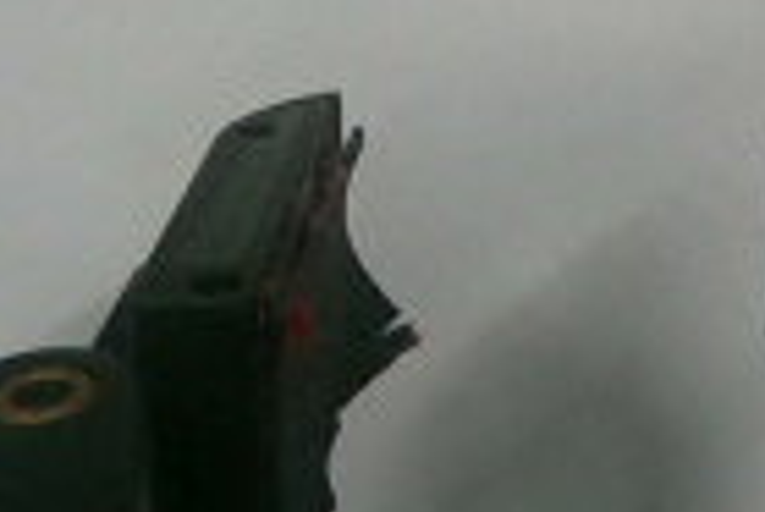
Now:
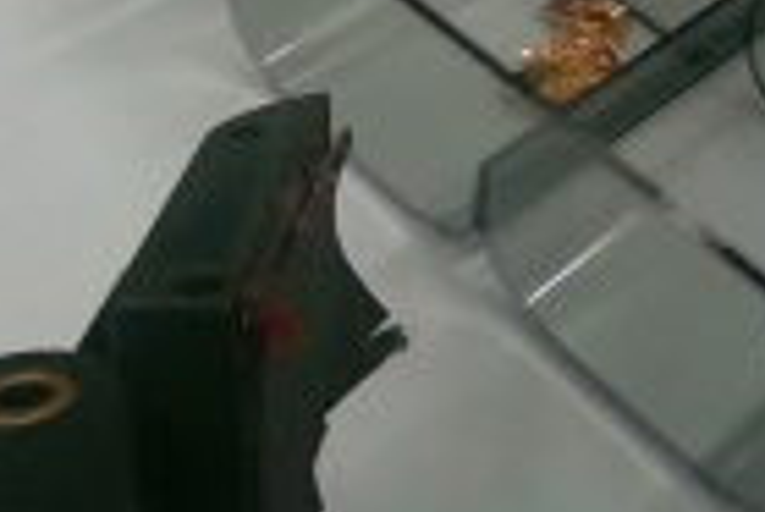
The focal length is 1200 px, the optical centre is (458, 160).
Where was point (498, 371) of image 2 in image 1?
out of view
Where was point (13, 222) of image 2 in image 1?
out of view
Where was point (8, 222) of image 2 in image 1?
out of view
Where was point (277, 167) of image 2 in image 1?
on the gripper
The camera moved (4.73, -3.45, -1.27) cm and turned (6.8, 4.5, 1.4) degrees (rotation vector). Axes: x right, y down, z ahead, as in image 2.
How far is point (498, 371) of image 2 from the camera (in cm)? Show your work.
In image 1: out of view, so can't triangulate
Depth by eye ≈ 17.3 cm
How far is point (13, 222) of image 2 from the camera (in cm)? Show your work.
In image 1: out of view, so can't triangulate
Depth by eye ≈ 18.5 cm
